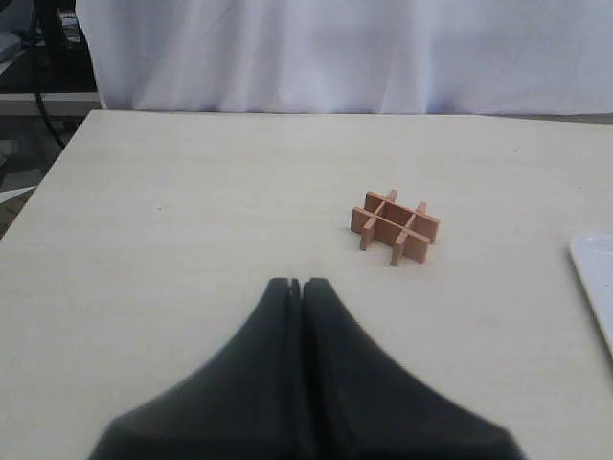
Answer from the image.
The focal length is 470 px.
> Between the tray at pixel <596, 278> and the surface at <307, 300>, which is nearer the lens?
Going with the surface at <307, 300>.
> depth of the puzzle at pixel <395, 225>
Somewhere near 42 centimetres.
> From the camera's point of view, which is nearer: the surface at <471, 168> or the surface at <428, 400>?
The surface at <428, 400> is closest.
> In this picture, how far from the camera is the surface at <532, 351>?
Close to 34 centimetres.
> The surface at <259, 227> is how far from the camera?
45 centimetres.
